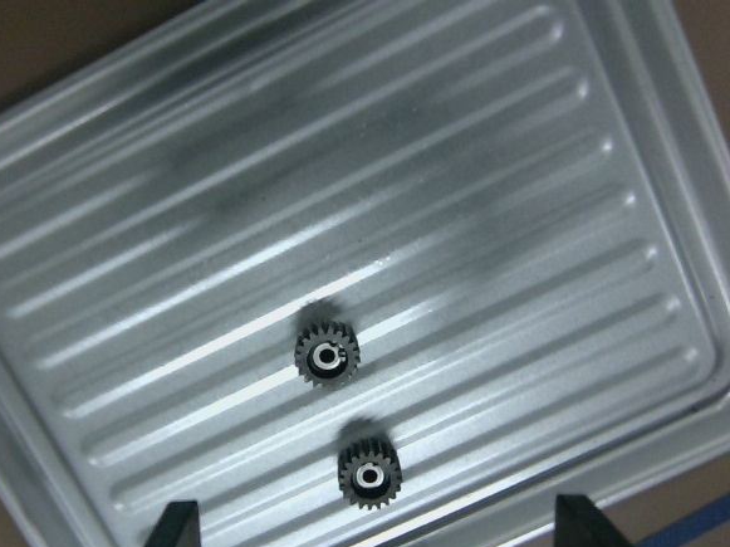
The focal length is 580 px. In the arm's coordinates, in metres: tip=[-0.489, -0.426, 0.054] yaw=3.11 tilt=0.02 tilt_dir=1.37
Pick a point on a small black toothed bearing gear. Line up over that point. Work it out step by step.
Small black toothed bearing gear: at (371, 477)
Going straight down, the gripper lands at: (365, 455)
Error right in the picture ≈ 0.002 m
Error up in the picture ≈ -0.008 m
Picture right, in the arm's axes = (cos(yaw), sin(yaw)) = (cos(3.11), sin(3.11)) = (-1.000, 0.032)
Picture up, in the arm's axes = (-sin(yaw), cos(yaw)) = (-0.032, -1.000)
Move = error right * picture right + error up * picture up = 0.002 * (-1.000, 0.032) + (-0.008) * (-0.032, -1.000) = (-0.002, 0.008) m
New position = tip + move = (-0.489, -0.426) + (-0.002, 0.008) = (-0.491, -0.418) m
Distance to move = sqrt((-0.002)^2 + 0.008^2) = 0.008 m
Already lined up (within 0.02 m)? 0.008 < 0.02, so yes
